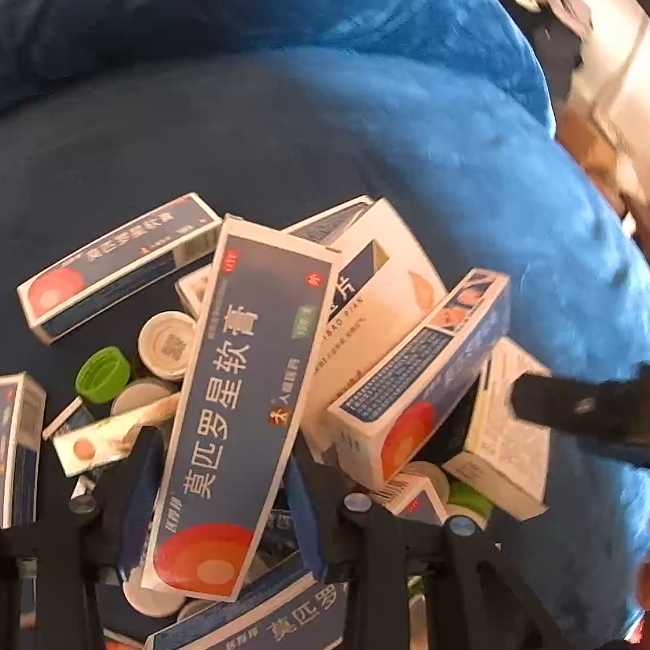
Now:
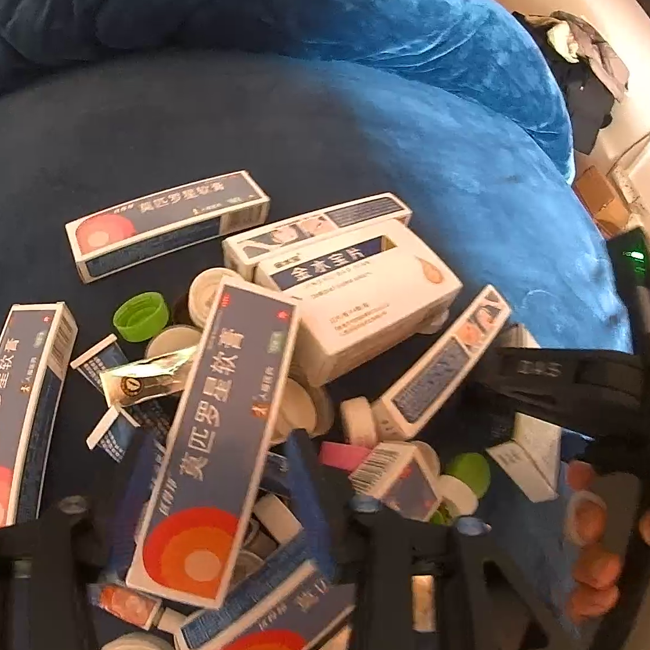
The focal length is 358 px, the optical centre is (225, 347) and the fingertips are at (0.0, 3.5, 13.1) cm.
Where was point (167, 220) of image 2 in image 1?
[117, 265]
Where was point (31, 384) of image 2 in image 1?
[4, 464]
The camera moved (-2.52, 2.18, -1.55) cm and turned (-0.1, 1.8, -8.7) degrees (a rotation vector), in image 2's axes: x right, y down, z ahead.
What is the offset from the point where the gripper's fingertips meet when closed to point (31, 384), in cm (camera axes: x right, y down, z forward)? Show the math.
In image 1: (4, 464)
Lens distortion: too large to triangulate
Depth: about 15.3 cm
Right of the camera: about -9.3 cm
Down from the camera: about 1.8 cm
Offset = (right, down, depth) - fingertips = (-9.3, 1.8, 15.3) - (0.0, 3.5, 13.1) = (-9.3, -1.7, 2.2) cm
Between the fingers? no
